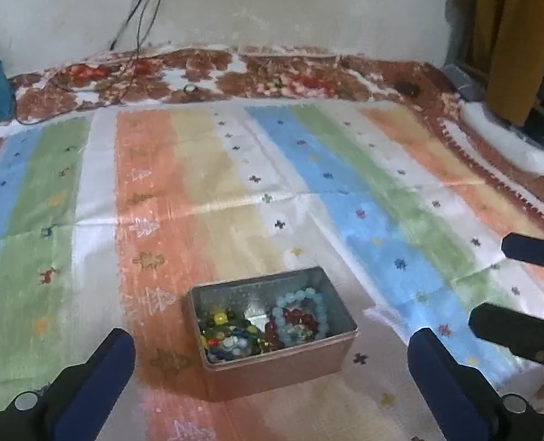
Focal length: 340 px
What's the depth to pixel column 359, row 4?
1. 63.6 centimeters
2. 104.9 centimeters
2
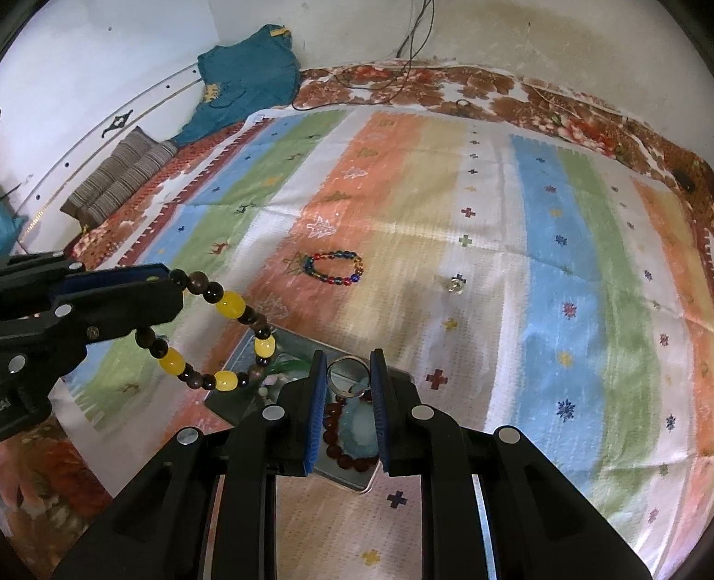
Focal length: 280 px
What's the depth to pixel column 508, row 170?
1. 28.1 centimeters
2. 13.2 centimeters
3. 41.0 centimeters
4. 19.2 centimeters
3
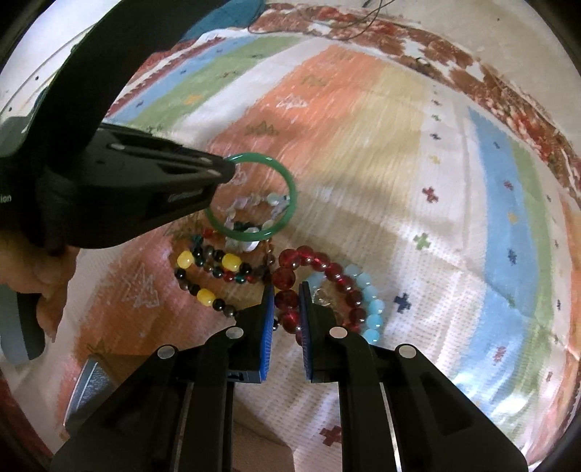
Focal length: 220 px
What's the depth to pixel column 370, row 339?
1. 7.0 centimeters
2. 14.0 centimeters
2
